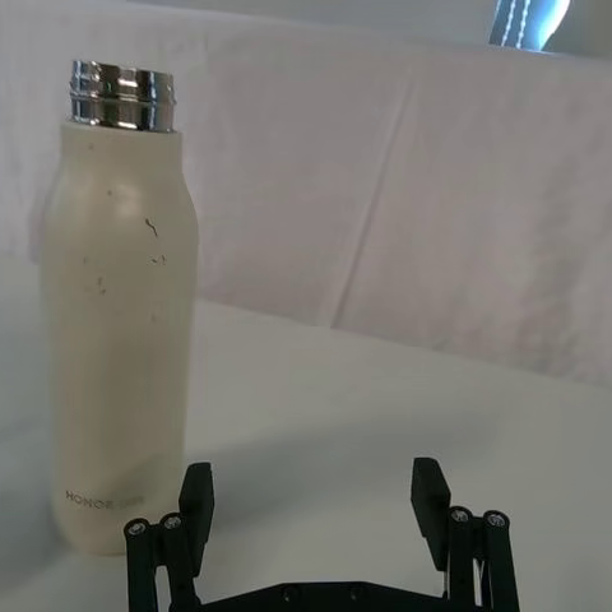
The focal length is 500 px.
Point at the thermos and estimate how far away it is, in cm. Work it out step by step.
Location: (121, 332)
Edge pixels: (43, 307), (193, 307)
Size in the image = 193 - 43 = 150 px
True size ≈ 6.2 cm
Distance from the camera = focal length × true size / size in the image = 500 × 6.2 / 150 = 20.7 cm
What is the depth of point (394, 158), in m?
0.53
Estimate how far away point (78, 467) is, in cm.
23.1
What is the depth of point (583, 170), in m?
0.51
